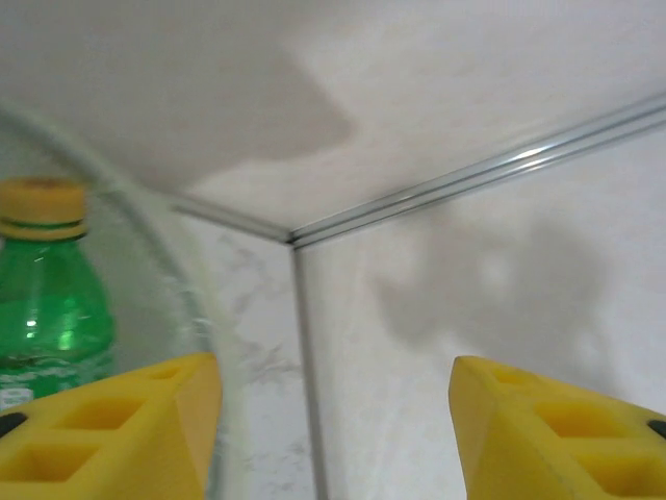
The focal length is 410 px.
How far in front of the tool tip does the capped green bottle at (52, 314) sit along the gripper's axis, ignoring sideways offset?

approximately 2.6 inches

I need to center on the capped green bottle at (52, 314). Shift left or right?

left

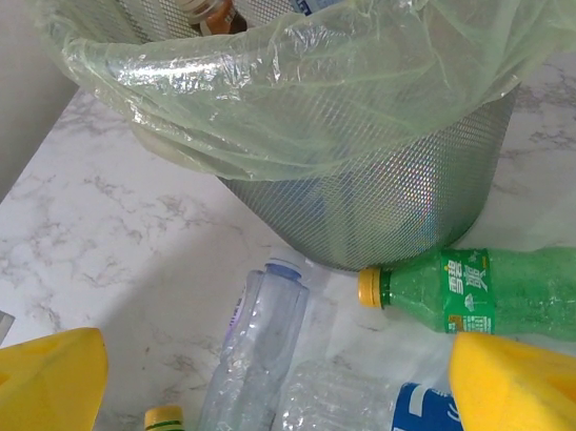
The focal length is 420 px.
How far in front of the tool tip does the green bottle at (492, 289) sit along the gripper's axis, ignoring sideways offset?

approximately 6.0 inches

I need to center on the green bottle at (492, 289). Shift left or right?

right

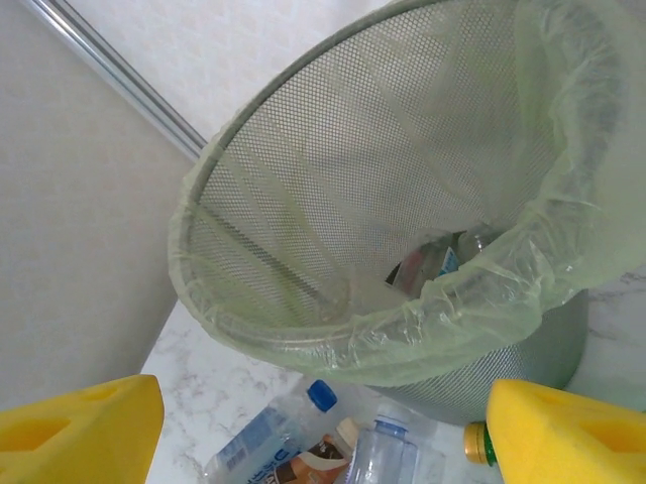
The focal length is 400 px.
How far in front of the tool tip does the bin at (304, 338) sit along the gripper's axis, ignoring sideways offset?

approximately 2.5 inches

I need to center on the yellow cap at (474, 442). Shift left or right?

right

